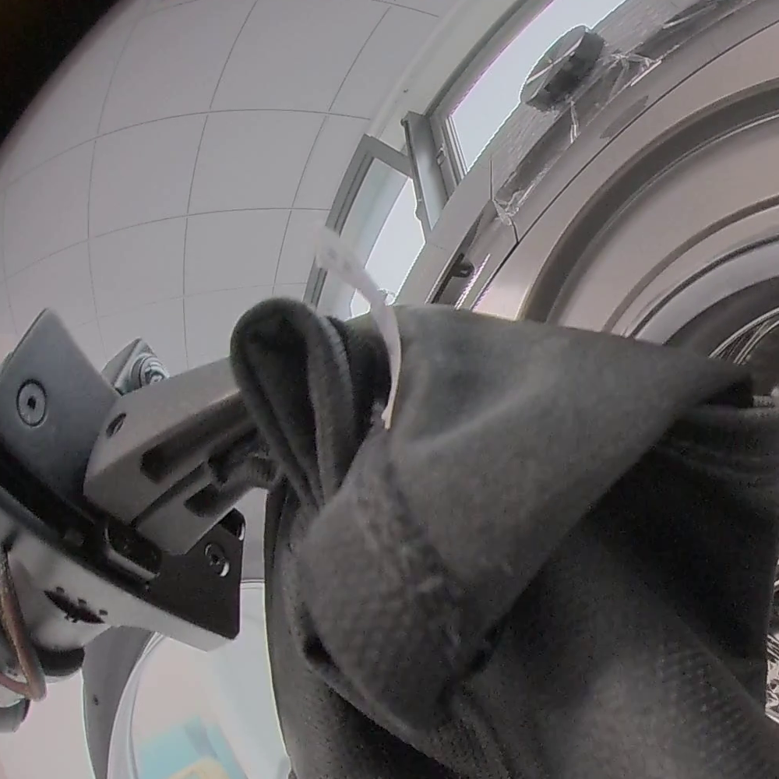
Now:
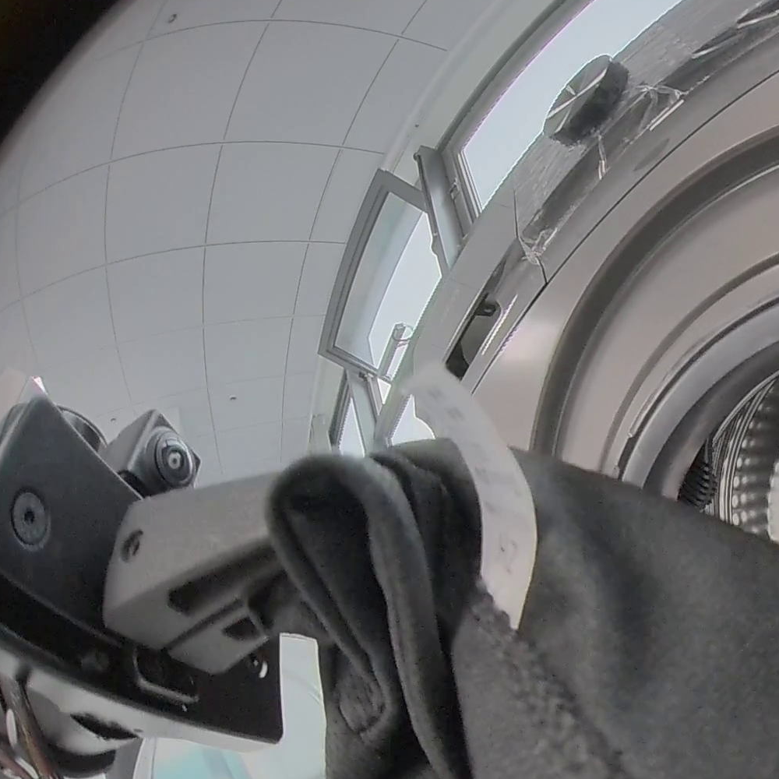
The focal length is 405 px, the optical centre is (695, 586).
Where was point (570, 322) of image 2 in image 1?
[539, 279]
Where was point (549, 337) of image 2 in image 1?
[519, 294]
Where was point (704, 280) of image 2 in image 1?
[669, 236]
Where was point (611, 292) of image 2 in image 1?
[582, 249]
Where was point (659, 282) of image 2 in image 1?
[627, 239]
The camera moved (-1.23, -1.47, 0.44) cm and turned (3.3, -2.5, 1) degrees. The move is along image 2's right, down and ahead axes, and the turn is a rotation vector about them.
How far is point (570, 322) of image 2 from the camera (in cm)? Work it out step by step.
Match in image 1: (539, 279)
Lens distortion: too large to triangulate
Depth ≈ 19.5 cm
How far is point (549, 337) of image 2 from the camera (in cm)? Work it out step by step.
Match in image 1: (519, 294)
Lens distortion: too large to triangulate
Depth ≈ 20.6 cm
